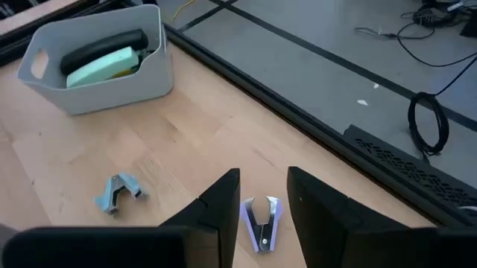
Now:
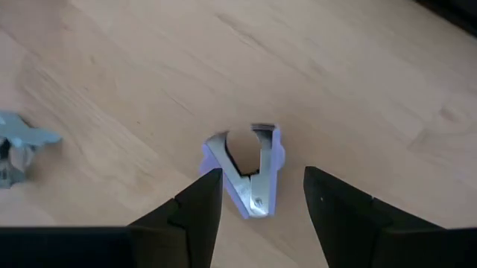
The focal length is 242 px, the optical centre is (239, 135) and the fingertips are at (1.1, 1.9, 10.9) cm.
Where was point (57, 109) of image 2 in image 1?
[153, 178]
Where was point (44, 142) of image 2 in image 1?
[145, 192]
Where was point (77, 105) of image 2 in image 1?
[167, 178]
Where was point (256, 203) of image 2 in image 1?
[263, 243]
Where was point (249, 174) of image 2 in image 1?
[261, 225]
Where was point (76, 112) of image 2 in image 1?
[165, 181]
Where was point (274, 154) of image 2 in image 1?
[277, 210]
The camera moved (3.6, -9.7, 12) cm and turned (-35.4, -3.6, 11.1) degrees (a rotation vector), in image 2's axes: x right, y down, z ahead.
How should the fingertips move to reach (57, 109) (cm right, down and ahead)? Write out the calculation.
Same point in image 1: (153, 178)
Lens distortion: small
With the camera's turn undone = (153, 178) rotated by (35.4, 3.6, -11.1) degrees = (160, 38)
Parallax in x = 160 − 57 = 103 px
Pixels from centre = 160 − 239 = -79 px
Depth = (focal length × move right − pixels from centre × move ahead) / parallax = (242 × 3.6 − (-79) × 12) / 103 = (871.2 − (-948)) / 103 = 1819.2 / 103 = 17.7 cm
Right of the camera ≈ -13.6 cm
Down from the camera ≈ -1.9 cm
From the fingertips = (right, down, depth) − fingertips = (-13.6, -1.9, 17.7) − (1.1, 1.9, 10.9) = (-14.7, -3.8, 6.8) cm
Is that point where the fingertips would close? no
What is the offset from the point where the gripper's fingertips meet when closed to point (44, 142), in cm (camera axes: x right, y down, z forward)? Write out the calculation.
Same point in image 1: (145, 192)
Lens distortion: small
With the camera's turn undone = (145, 192) rotated by (35.4, 3.6, -11.1) degrees = (158, 54)
Parallax in x = 158 − 44 = 114 px
Pixels from centre = 158 − 239 = -81 px
Depth = (focal length × move right − pixels from centre × move ahead) / parallax = (242 × 3.6 − (-81) × 12) / 114 = (871.2 − (-972)) / 114 = 1843.2 / 114 = 16.2 cm
Right of the camera ≈ -13.3 cm
Down from the camera ≈ 0.5 cm
From the fingertips = (right, down, depth) − fingertips = (-13.3, 0.5, 16.2) − (1.1, 1.9, 10.9) = (-14.4, -1.4, 5.3) cm
Is that point where the fingertips would close? no
